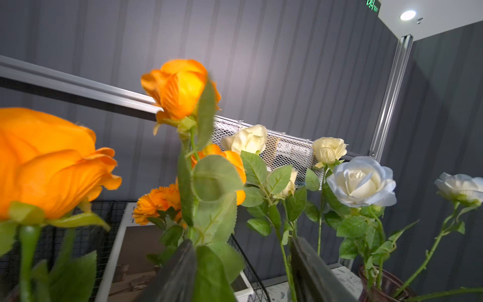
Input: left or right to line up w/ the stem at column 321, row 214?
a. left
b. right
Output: b.
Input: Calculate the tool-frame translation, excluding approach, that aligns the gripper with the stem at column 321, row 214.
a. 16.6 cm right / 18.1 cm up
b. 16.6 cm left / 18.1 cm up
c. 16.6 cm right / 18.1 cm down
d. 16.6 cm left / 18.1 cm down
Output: c.
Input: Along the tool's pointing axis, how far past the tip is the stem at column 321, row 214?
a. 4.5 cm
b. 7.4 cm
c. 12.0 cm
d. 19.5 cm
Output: d.
